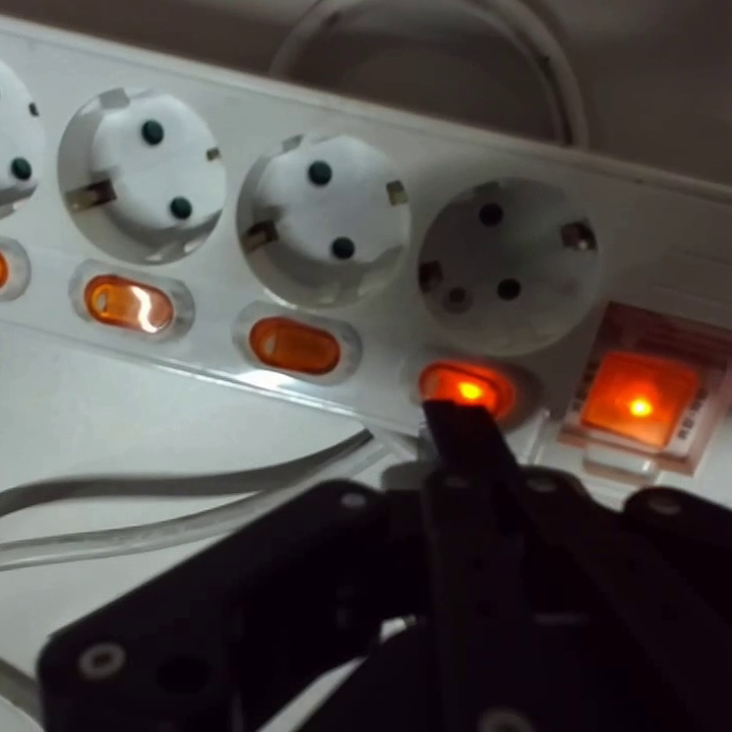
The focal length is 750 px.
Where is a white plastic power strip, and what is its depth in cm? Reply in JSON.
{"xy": [715, 255], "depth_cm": 15.9}
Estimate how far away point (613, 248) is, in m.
0.16
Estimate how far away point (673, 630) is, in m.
0.09
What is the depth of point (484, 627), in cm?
8.5
